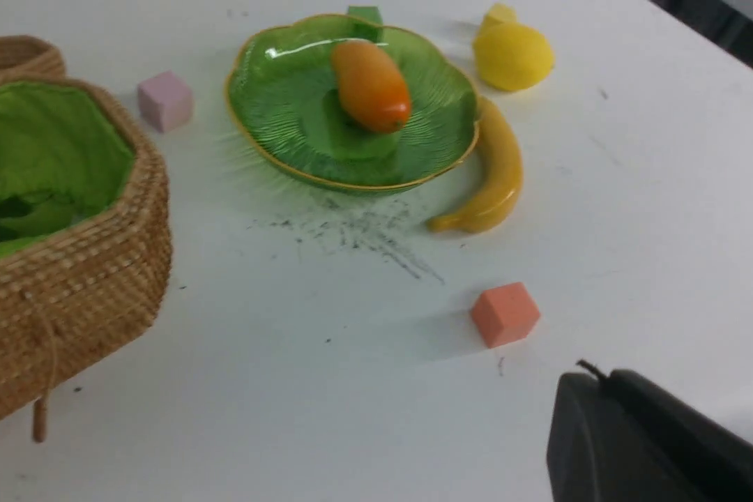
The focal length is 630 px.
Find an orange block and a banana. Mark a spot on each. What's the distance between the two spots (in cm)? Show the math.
Orange block: pixel (505, 314), depth ≈ 48.8 cm
Banana: pixel (487, 208), depth ≈ 55.7 cm
Offset across the image ≈ 8.8 cm
Depth offset = 55.7 − 48.8 = 6.9 cm
Total distance = √(offset across the image² + depth offset²) = √(8.8² + 6.9²) = 11.2 cm
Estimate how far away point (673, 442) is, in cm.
8.9
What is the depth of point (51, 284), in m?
0.36
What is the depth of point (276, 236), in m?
0.55
